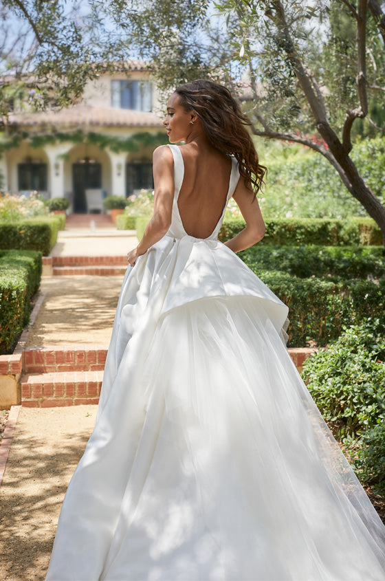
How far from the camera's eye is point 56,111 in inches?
328

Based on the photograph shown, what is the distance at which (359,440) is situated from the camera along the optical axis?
335cm

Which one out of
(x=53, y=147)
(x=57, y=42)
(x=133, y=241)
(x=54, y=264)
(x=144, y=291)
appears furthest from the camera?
(x=53, y=147)

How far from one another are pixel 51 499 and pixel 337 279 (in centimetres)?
351

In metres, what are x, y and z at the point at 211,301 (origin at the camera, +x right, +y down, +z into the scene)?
(0.08, 0.04, 2.39)

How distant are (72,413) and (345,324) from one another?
2.35 m

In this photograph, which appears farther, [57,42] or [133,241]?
[133,241]

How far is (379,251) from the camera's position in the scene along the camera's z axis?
867 centimetres

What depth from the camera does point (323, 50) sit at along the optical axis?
7992mm

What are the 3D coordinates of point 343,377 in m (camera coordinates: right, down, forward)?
(0.94, 0.54, 3.71)

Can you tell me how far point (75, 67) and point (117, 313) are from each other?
537 cm

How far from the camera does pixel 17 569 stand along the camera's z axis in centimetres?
250

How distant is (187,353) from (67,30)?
608 centimetres

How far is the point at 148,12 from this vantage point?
668cm

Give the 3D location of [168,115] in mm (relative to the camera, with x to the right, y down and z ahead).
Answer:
(-104, -744, 2521)

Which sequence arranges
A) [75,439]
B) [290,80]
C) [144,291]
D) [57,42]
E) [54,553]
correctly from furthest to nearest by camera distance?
[57,42]
[290,80]
[75,439]
[144,291]
[54,553]

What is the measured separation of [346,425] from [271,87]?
3616 millimetres

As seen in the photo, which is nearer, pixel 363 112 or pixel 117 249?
pixel 363 112

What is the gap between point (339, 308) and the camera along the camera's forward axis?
5.00 m

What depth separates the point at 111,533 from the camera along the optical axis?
214cm

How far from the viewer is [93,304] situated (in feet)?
25.5

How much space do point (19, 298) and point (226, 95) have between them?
121 inches

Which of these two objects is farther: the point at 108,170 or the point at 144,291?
the point at 108,170
